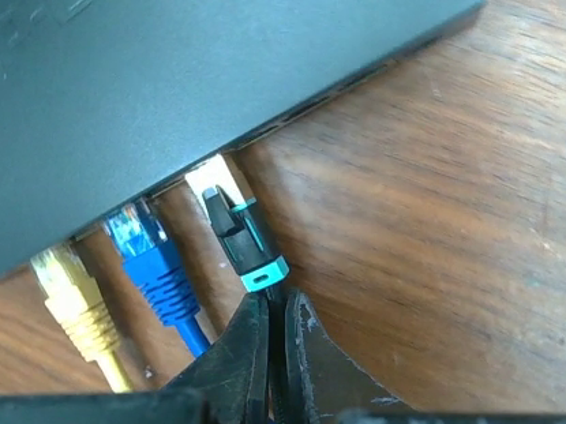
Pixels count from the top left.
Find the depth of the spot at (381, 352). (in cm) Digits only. 14.7
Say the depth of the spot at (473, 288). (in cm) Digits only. 13.7
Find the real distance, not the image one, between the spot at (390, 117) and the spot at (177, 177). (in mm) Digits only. 55
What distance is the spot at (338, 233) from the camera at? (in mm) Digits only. 144
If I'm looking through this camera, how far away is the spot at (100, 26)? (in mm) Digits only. 126
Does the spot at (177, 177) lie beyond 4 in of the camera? Yes
